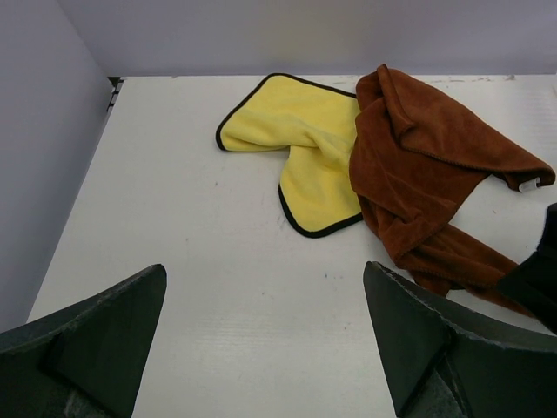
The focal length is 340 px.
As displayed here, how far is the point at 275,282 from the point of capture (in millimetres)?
407

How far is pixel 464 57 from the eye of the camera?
0.537 meters

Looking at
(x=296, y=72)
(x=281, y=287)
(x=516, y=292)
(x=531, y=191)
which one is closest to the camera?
(x=516, y=292)

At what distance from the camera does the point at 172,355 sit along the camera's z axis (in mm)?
375

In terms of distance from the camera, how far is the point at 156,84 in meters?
0.585

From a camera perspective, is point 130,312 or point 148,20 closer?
point 130,312

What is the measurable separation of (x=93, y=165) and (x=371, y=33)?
1.531 feet

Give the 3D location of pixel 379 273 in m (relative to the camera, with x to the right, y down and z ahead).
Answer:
(0.036, 0.024, 0.129)

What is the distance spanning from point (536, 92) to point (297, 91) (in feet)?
1.215

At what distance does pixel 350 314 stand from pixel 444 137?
28.1 centimetres

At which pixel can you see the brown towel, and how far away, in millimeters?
(418,165), 464 millimeters

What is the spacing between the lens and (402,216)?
39.0cm

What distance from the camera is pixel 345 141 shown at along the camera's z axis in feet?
1.621

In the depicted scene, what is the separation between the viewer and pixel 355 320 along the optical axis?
1.249 feet

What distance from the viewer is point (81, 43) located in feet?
1.790

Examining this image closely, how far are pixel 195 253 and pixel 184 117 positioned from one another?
9.32 inches

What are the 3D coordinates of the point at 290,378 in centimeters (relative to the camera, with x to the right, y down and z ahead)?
(0.6, 17.6, 35.7)

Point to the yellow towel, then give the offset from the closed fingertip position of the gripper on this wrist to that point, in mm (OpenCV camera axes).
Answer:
(300, 143), offset (30, -116, 307)

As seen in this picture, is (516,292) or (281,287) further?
(281,287)
